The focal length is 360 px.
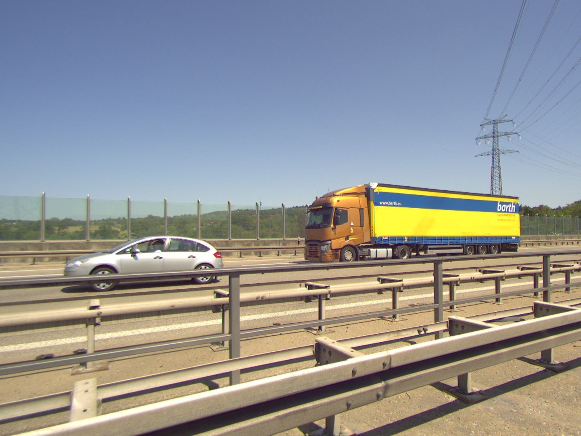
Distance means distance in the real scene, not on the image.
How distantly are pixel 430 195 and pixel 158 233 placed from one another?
1647cm

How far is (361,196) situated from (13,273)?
15.2 metres

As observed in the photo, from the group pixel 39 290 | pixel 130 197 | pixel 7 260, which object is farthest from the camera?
pixel 130 197

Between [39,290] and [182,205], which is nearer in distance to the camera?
[39,290]

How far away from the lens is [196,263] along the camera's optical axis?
10901 mm

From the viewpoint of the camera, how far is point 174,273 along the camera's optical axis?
10698mm

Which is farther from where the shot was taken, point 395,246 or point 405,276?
point 395,246

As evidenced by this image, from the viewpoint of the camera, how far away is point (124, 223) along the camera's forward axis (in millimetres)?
21407

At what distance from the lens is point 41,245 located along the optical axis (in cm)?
1960

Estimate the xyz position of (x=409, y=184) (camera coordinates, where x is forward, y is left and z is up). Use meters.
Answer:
(19.86, -6.77, 1.83)

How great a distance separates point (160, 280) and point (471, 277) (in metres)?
8.83

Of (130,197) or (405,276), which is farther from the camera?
(130,197)

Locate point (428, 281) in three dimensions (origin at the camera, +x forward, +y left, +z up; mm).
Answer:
(6296, -2505, -1103)

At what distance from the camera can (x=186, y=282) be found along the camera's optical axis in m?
10.7

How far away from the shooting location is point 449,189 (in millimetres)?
21527

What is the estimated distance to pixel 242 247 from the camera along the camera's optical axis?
11.6 metres

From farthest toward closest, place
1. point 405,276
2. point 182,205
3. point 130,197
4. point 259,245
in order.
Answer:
point 182,205 → point 130,197 → point 259,245 → point 405,276

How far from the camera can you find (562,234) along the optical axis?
44206 millimetres

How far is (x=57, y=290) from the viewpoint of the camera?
374 inches

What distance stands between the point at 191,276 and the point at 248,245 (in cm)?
255

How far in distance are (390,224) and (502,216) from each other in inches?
419

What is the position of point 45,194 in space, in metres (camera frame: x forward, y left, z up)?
(19.87, 12.87, 1.16)

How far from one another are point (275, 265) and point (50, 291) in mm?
6107
